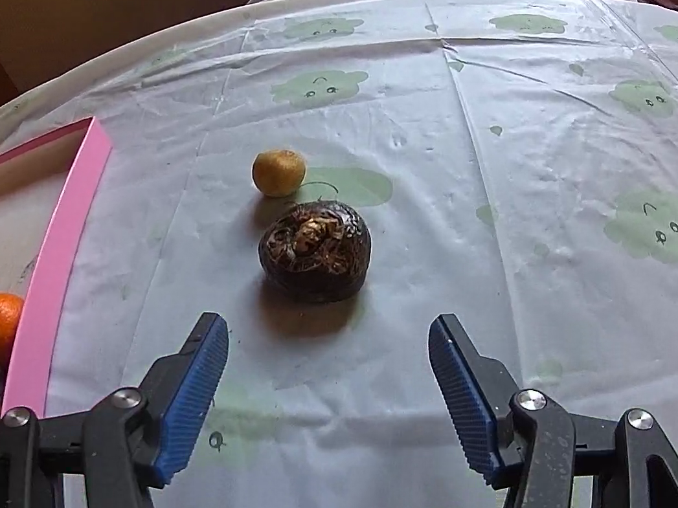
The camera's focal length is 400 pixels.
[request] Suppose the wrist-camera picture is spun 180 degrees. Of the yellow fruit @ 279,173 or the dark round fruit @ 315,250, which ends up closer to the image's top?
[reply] the dark round fruit
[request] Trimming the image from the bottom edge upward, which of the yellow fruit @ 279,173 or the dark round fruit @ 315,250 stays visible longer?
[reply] the yellow fruit
